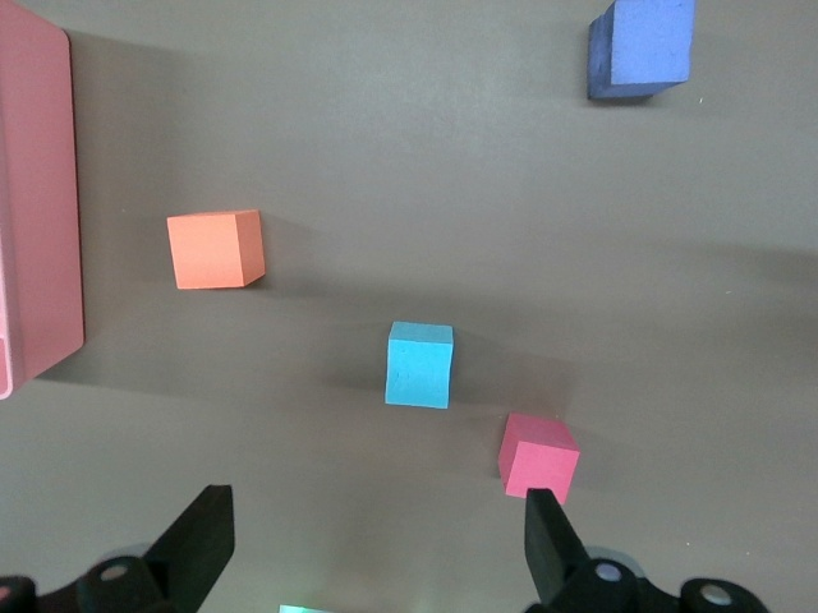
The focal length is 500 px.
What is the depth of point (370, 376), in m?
0.508
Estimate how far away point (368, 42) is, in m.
0.427
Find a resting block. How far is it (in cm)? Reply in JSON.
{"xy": [640, 41], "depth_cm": 36.8}
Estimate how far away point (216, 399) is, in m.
0.519
